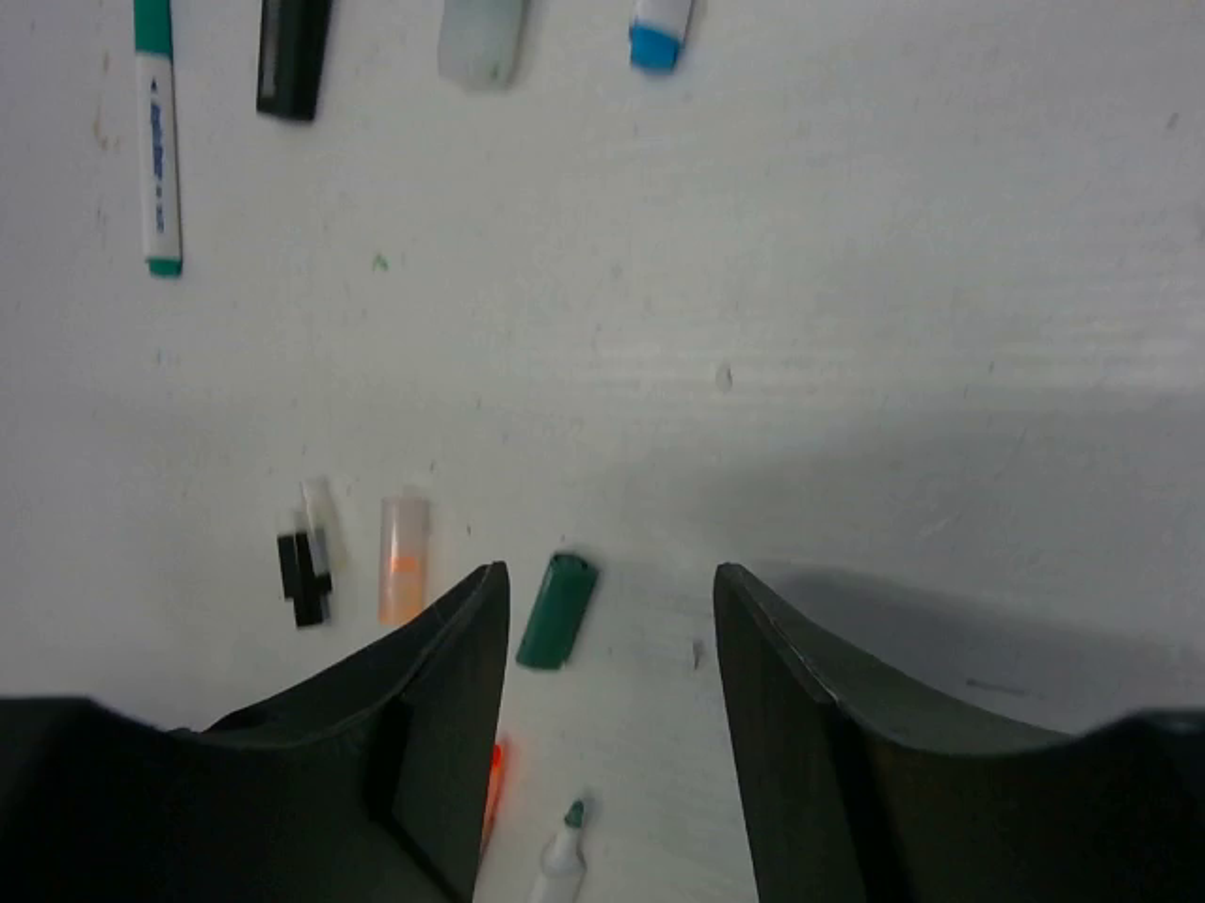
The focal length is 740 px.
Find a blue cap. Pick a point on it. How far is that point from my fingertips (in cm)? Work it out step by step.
Where the fingertips would meet: at (610, 552), depth ≈ 14.9 cm
Blue cap: at (654, 47), depth ≈ 16.8 cm
Forward = object depth - fingertip depth = 16.8 - 14.9 = 1.9 cm
Right of the fingertips ≈ 1.0 cm
Down from the fingertips ≈ -11.3 cm
Total distance = √(forward² + right² + down²) = √(1.9² + 1.0² + (-11.3)²) = 11.5 cm
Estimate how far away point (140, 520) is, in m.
0.34
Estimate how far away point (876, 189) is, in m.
0.15
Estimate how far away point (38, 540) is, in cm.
42.6
